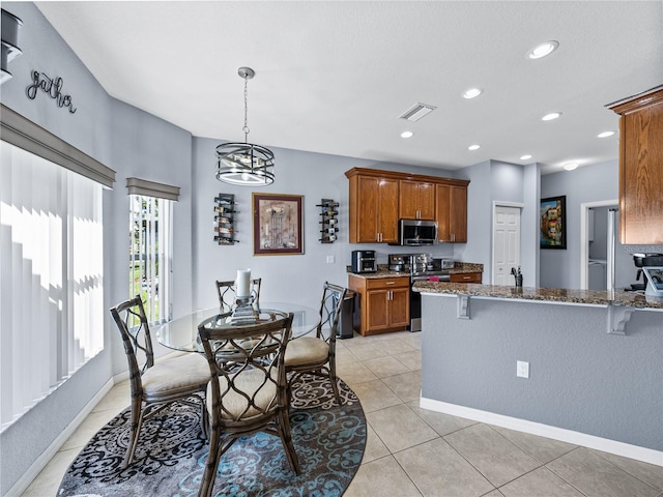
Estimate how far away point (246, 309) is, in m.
2.35
